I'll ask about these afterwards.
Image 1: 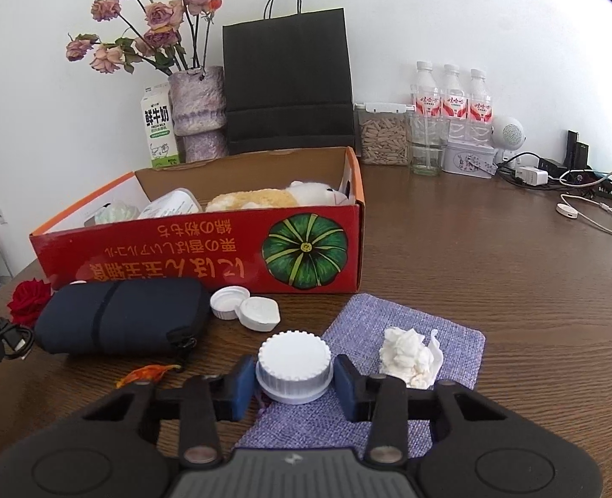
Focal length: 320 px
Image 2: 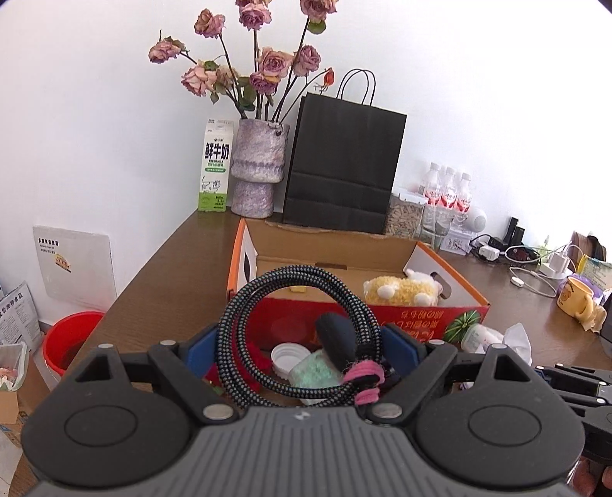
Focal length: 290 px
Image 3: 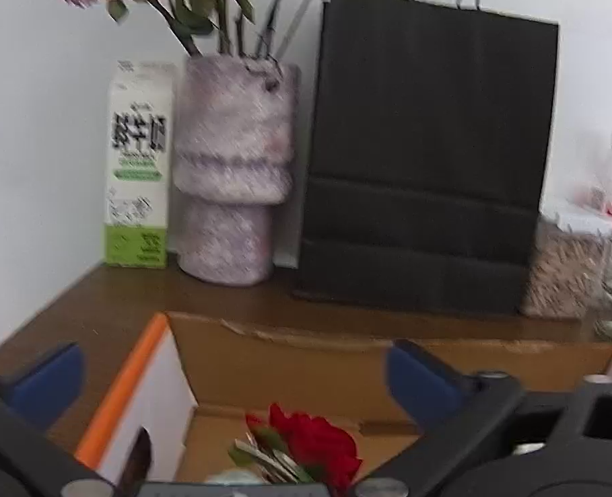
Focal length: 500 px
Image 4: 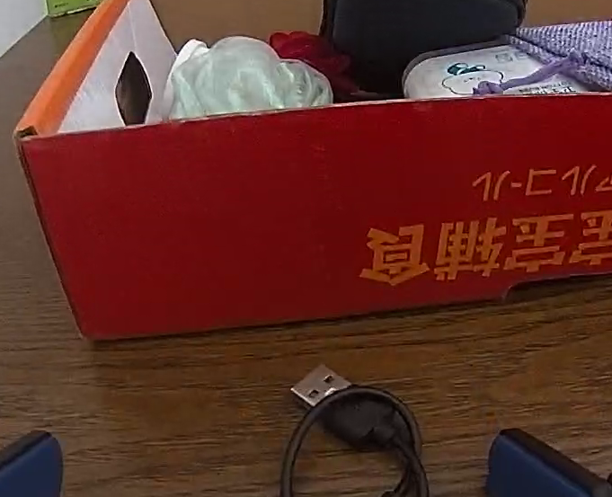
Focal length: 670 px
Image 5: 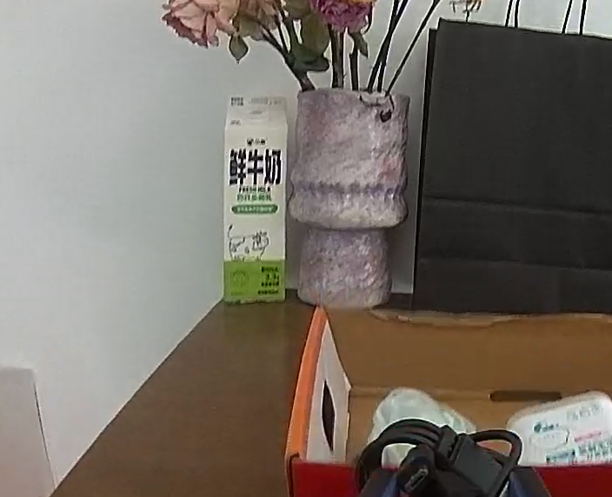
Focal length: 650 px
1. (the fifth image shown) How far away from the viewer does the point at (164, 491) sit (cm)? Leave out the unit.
36.7
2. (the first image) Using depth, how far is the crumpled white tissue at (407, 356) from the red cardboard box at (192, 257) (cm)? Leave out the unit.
16.5
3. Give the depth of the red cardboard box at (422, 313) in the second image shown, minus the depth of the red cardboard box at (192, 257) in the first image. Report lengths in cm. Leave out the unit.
7.2
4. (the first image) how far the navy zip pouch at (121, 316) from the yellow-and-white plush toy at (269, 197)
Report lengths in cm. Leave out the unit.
14.9
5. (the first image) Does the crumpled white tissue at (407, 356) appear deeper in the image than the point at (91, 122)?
no
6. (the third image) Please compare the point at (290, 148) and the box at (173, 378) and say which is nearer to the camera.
box at (173, 378)
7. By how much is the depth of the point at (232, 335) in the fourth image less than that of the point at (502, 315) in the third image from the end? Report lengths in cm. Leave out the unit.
33.4
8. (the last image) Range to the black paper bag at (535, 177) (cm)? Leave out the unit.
66.7
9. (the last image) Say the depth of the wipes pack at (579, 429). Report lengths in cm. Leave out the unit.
30.3
